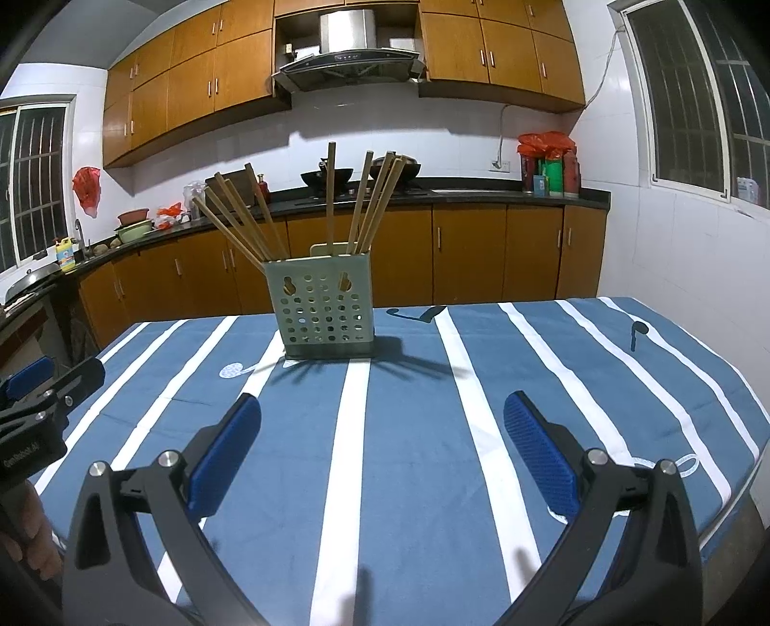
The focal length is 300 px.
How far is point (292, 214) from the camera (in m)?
1.456
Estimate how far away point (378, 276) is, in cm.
161.4
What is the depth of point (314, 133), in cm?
176.1
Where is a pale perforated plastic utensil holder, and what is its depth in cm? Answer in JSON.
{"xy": [325, 320], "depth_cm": 38.2}
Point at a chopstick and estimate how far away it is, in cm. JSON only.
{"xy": [354, 233], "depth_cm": 32.4}
